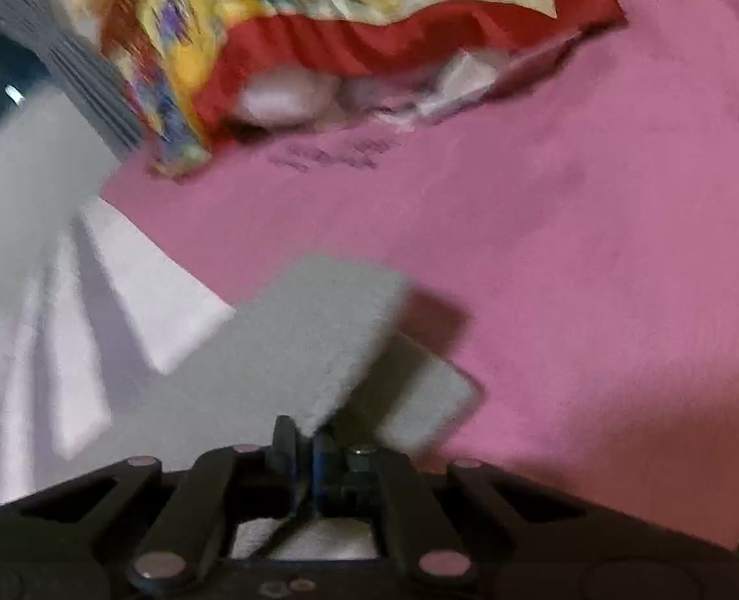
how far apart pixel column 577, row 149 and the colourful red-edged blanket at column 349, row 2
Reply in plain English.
The Euclidean distance from pixel column 577, row 149 to the colourful red-edged blanket at column 349, row 2 measures 25.1 cm.
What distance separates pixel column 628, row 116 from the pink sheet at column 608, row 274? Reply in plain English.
The Euclidean distance from pixel column 628, row 116 to the pink sheet at column 608, row 274 measures 9.5 cm.
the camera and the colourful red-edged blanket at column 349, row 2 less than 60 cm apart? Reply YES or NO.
YES
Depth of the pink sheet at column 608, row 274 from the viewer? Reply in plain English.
The estimated depth of the pink sheet at column 608, row 274 from the camera is 15.1 cm.
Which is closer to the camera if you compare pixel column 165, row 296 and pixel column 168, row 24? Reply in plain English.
Measured from the camera, the closer of pixel column 165, row 296 and pixel column 168, row 24 is pixel column 165, row 296.
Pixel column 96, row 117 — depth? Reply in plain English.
Pixel column 96, row 117 has a depth from the camera of 155.1 cm.
